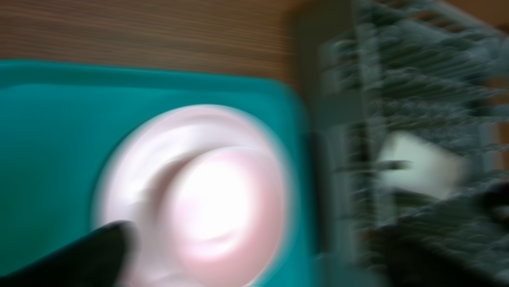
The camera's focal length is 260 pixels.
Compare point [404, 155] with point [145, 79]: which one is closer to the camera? Point [145, 79]
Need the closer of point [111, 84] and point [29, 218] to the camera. Point [29, 218]
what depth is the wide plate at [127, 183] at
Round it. About 21 cm
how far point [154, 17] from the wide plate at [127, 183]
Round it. About 16 cm
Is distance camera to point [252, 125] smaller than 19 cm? No
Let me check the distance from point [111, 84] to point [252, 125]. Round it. About 13 cm
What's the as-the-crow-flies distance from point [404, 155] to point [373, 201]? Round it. About 9 cm
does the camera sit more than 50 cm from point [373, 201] No
